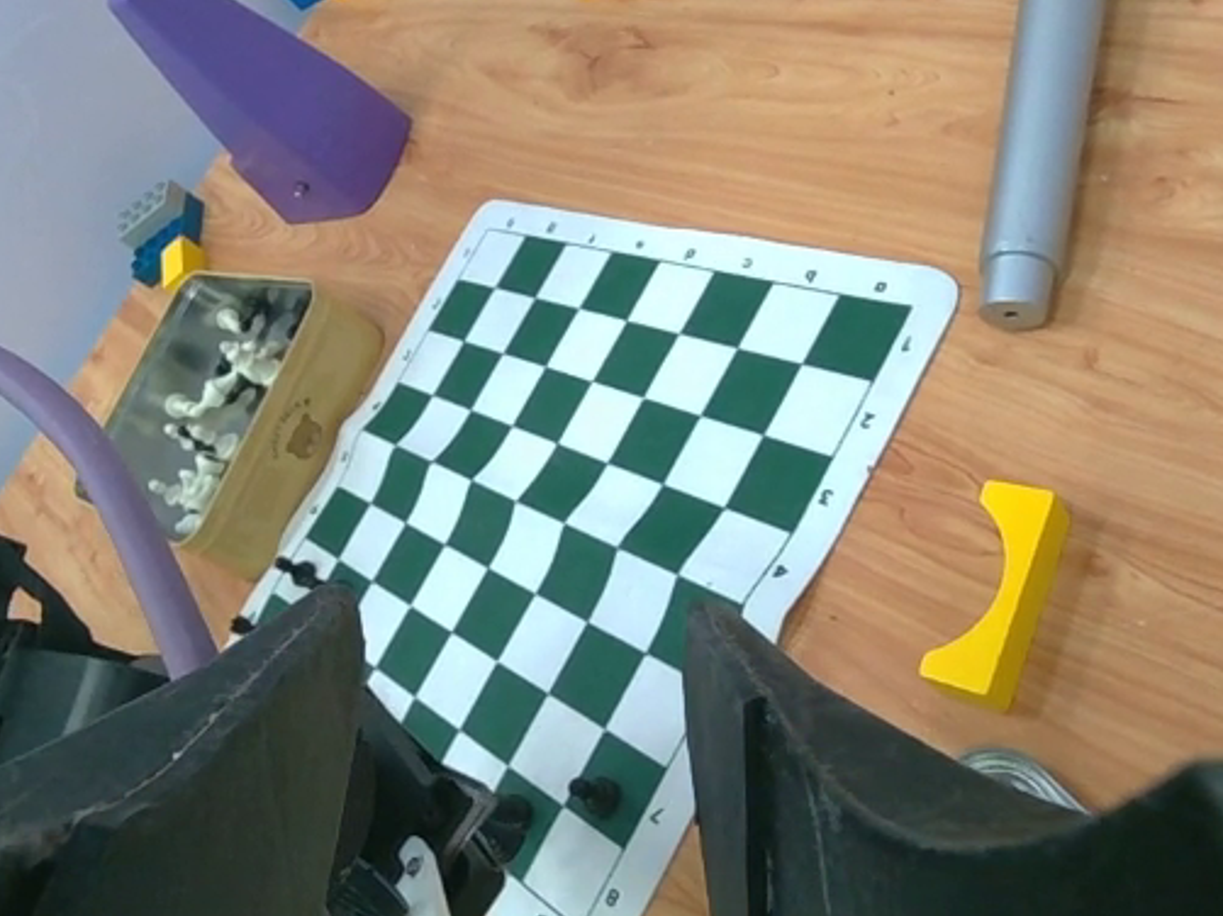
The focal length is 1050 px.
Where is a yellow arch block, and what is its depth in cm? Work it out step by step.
Position in the image: (975, 666)
Opposite edges: (962, 695), (1032, 488)
Size in the image = √((1032 − 962)² + (695 − 488)²) = 219 px
Real size ≈ 7.6 cm
Distance = focal length × real size ÷ size in the image = 1050 × 7.6 ÷ 219 = 36.4 cm
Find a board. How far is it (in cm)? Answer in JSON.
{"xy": [617, 434], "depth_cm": 51.8}
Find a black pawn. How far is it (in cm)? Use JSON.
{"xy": [595, 792], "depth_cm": 43.0}
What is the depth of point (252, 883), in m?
0.095
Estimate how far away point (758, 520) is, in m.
0.450
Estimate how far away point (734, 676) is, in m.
0.106
